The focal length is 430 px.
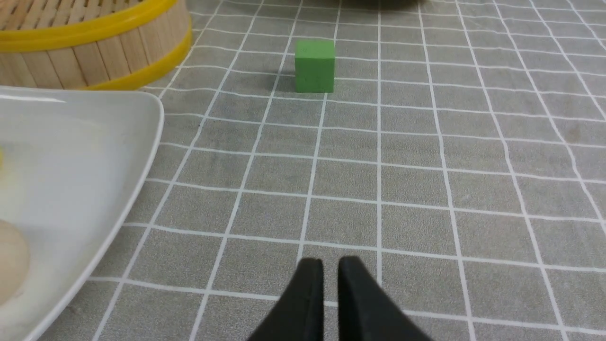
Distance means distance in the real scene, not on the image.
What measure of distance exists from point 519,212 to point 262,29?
0.336 metres

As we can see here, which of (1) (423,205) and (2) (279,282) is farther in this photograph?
(1) (423,205)

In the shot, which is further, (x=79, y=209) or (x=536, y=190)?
(x=536, y=190)

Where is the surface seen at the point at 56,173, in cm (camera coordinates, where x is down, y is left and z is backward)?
(-0.4, 18.0, -30.3)

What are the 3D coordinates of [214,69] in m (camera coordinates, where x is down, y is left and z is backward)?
(-0.105, 0.094, -0.416)

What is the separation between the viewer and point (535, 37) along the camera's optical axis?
1.589 ft

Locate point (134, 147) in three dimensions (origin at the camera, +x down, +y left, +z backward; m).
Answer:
(-0.023, 0.131, -0.318)

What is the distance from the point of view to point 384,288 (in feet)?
0.810

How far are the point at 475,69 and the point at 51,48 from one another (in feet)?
1.237

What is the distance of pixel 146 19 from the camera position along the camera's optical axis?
14.48 inches

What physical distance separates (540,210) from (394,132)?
0.121m

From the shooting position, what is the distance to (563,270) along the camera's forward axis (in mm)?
258

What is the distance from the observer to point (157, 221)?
279 millimetres

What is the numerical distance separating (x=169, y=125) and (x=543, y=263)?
11.37 inches

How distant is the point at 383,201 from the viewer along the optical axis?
29.6cm

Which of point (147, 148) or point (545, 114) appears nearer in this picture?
point (147, 148)

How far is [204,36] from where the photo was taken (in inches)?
18.41

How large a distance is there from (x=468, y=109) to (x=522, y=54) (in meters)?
0.132

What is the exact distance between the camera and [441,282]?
0.250m

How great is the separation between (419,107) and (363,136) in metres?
0.068

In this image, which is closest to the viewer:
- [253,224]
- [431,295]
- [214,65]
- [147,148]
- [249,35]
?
[431,295]

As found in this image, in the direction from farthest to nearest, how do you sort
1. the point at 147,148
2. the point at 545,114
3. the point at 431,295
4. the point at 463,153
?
1. the point at 545,114
2. the point at 463,153
3. the point at 147,148
4. the point at 431,295

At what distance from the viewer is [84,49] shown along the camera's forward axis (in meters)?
0.347
